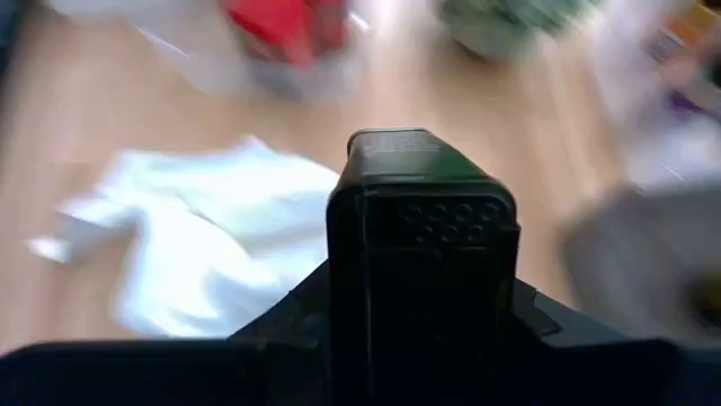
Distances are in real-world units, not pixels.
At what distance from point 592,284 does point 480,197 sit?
0.927 feet

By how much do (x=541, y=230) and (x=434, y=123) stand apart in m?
0.143

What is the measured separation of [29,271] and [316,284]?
0.358 metres

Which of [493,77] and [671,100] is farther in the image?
[493,77]

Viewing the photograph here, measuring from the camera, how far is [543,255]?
32.2cm

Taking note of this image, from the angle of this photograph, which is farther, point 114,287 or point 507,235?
point 114,287

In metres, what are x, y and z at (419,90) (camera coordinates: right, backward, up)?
(0.063, -0.379, 0.117)

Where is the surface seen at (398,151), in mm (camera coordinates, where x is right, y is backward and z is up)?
(9, -88, 12)

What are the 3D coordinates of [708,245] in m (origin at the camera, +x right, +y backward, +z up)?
(0.316, -0.328, -0.038)

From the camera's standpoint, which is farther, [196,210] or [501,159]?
[501,159]

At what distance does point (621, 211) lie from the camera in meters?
0.337

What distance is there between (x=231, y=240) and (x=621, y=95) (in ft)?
1.275

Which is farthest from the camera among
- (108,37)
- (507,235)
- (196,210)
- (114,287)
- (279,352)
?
(108,37)

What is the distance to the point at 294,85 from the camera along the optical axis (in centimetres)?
34.6

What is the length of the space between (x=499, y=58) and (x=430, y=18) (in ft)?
0.341

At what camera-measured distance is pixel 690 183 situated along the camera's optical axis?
0.305 meters

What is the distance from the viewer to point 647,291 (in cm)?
31.3

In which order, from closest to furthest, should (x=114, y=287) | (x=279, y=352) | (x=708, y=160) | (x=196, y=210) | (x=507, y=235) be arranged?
1. (x=279, y=352)
2. (x=507, y=235)
3. (x=196, y=210)
4. (x=114, y=287)
5. (x=708, y=160)

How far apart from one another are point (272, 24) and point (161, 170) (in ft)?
0.539

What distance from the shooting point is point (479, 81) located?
1.260 feet

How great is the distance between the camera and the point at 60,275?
308 millimetres

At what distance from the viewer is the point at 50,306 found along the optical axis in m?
0.300

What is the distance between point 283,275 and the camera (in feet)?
0.776
